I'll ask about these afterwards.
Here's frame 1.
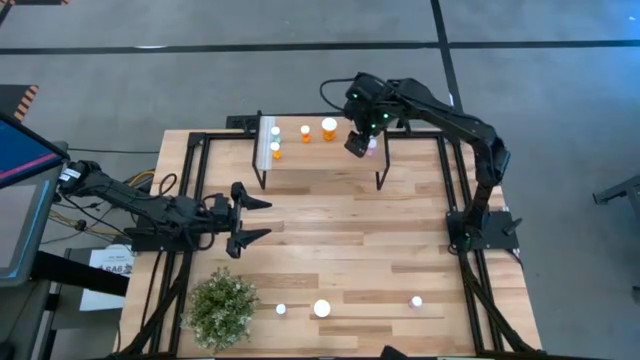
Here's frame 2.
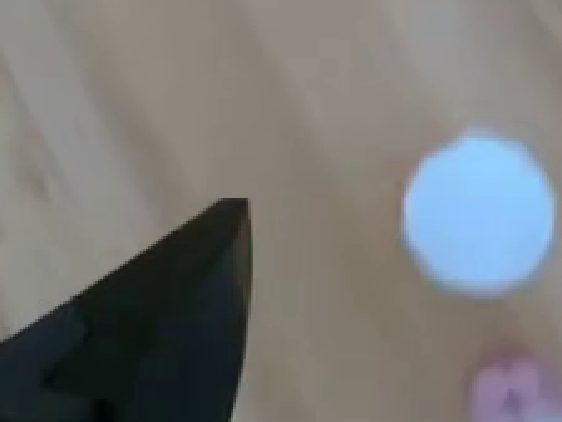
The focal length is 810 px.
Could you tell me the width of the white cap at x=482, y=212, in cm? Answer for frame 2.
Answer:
2.6 cm
